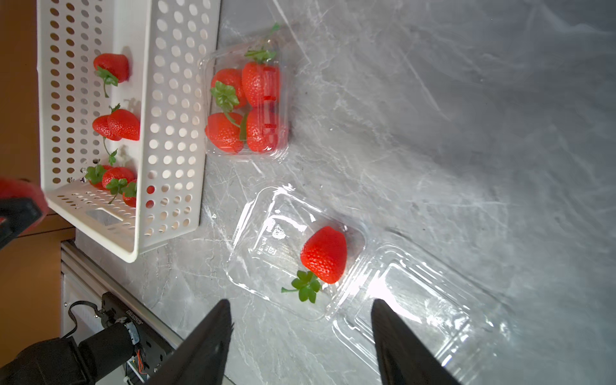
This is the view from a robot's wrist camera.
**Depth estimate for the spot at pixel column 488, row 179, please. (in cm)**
15.7 cm

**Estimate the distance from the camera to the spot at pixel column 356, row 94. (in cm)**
19.3 cm

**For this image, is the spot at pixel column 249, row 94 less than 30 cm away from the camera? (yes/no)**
yes

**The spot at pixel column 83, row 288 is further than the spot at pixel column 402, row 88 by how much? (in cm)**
29.2 cm

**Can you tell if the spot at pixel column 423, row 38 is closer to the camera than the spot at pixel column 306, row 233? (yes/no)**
yes

